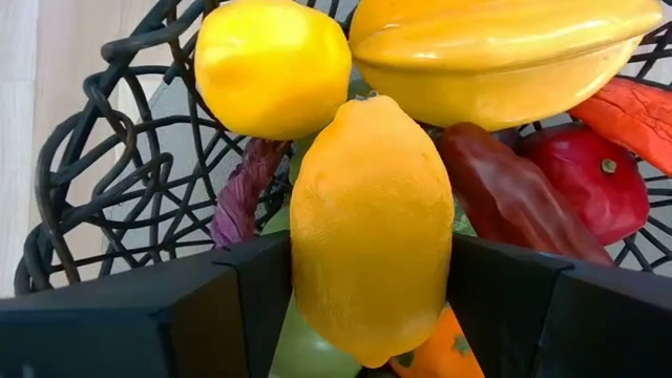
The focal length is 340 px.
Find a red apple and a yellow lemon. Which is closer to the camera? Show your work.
Red apple: at (587, 179), depth ≈ 15.4 cm
Yellow lemon: at (370, 226), depth ≈ 8.7 cm
Comparison: 8.7 < 15.4
Answer: yellow lemon
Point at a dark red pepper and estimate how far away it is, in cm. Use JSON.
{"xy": [513, 200], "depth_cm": 13.6}
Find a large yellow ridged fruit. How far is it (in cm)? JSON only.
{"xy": [504, 58], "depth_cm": 10.7}
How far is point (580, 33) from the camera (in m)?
0.104
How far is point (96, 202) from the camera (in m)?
0.108
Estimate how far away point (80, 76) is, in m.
0.206
